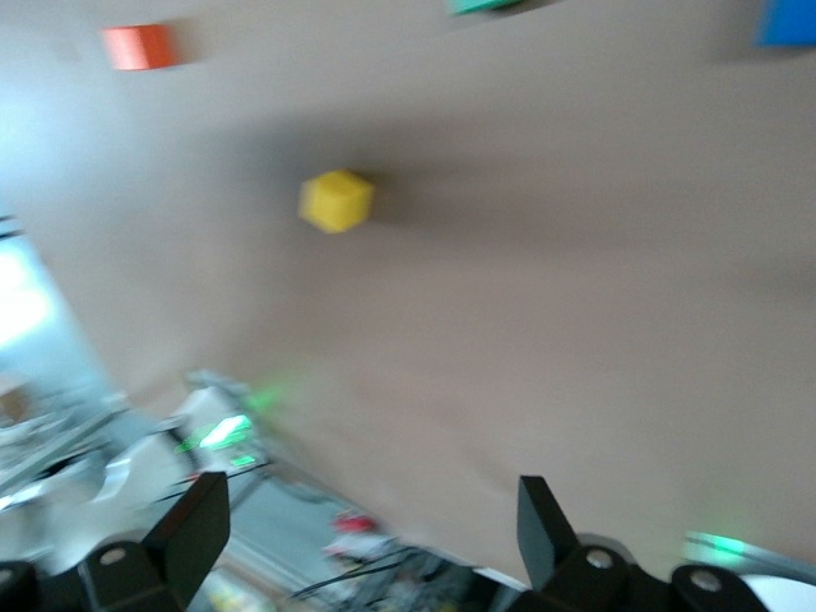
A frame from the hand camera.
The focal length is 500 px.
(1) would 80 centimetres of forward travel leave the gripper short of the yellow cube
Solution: nope
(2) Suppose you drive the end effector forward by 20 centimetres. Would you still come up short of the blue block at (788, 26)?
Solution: nope
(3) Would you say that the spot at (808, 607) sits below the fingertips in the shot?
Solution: Yep.
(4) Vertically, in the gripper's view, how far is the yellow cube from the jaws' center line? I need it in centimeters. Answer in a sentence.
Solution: Measured in the wrist cam image, the yellow cube's vertical distance from the end effector's aim line is 13.3 centimetres up.
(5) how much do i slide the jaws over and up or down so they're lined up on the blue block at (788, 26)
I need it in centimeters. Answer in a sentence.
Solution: For the TCP to aim directly at the blue block at (788, 26), the required in-plane correction is 23.5 centimetres right and 21.0 centimetres up.
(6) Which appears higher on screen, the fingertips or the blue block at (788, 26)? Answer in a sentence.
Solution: The blue block at (788, 26) is higher in the shot.
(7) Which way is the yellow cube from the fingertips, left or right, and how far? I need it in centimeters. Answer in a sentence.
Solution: Compared with the fingertips, the yellow cube sits off to the side by 6.8 centimetres left.
